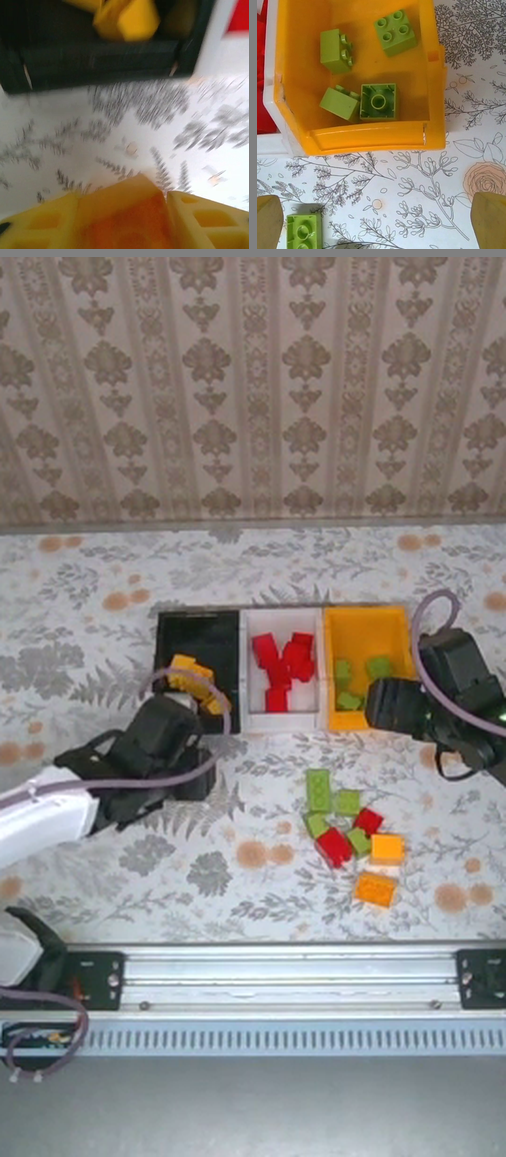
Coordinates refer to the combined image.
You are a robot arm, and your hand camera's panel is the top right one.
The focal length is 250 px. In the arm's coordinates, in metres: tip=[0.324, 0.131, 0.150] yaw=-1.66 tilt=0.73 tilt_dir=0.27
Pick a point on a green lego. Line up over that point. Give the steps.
Green lego: at (303, 238)
Spot straight below the gripper: (421, 184)
Error right in the image ≈ -0.109 m
Error up in the image ≈ -0.049 m
Image right, in the arm's axes = (cos(yaw), sin(yaw)) = (cos(-1.66), sin(-1.66)) = (-0.089, -0.996)
Image up, in the arm's axes = (-sin(yaw), cos(yaw)) = (0.996, -0.089)
Move = error right × image right + error up × image up = -0.109 × (-0.089, -0.996) + (-0.049) × (0.996, -0.089) = (-0.039, 0.113) m
Goal = tip + move = (0.324, 0.131) + (-0.039, 0.113) = (0.285, 0.244) m
Distance to move = √((-0.039)² + 0.113²) = 0.120 m
Lined up before moving (within 0.02 m)? 0.120 ≥ 0.02, so no
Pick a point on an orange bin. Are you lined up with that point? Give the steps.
Orange bin: at (436, 84)
Spot straight below the gripper: (421, 184)
Error right in the image ≈ 0.022 m
Error up in the image ≈ 0.065 m
Image right, in the arm's axes = (cos(yaw), sin(yaw)) = (cos(-1.66), sin(-1.66)) = (-0.089, -0.996)
Image up, in the arm's axes = (-sin(yaw), cos(yaw)) = (0.996, -0.089)
Move = error right × image right + error up × image up = 0.022 × (-0.089, -0.996) + 0.065 × (0.996, -0.089) = (0.063, -0.028) m
Goal = tip + move = (0.324, 0.131) + (0.063, -0.028) = (0.387, 0.103) m
Distance to move = √(0.063² + (-0.028)²) = 0.069 m
Lined up (within 0.02 m)? 0.069 ≥ 0.02, so no
